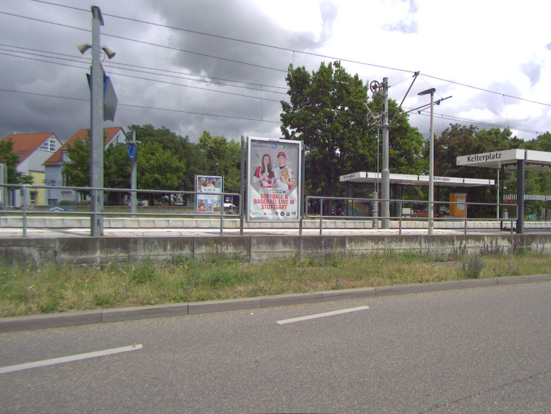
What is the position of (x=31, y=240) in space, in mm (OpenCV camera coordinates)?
(-4282, 574, 6263)

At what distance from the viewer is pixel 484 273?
267 inches

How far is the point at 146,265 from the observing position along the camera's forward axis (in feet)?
19.4

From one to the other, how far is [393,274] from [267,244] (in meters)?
2.78

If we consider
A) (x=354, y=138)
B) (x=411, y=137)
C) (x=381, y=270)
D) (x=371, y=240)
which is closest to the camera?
(x=381, y=270)

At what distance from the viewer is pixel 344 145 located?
26.5m

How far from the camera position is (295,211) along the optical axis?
26.4 feet

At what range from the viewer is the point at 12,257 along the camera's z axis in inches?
242

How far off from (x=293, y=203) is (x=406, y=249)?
3.44 meters

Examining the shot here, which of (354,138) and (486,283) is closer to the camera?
(486,283)

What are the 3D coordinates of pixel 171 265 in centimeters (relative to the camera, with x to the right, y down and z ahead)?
(-201, 110, 675)

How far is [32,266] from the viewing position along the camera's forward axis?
238 inches

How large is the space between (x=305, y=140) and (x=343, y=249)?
2095 cm

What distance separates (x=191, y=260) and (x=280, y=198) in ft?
8.86

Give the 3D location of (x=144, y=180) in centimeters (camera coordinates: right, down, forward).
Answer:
(-1372, -270, 3656)

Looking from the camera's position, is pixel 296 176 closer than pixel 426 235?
Yes

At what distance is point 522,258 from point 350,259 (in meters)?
4.99

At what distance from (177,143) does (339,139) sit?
26.2m

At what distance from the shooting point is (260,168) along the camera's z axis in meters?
7.77

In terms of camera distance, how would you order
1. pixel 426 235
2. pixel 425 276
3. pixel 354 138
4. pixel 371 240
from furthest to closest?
pixel 354 138 > pixel 426 235 > pixel 371 240 > pixel 425 276

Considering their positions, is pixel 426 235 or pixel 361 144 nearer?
pixel 426 235

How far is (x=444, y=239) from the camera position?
9341mm

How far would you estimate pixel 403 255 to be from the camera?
8581 millimetres
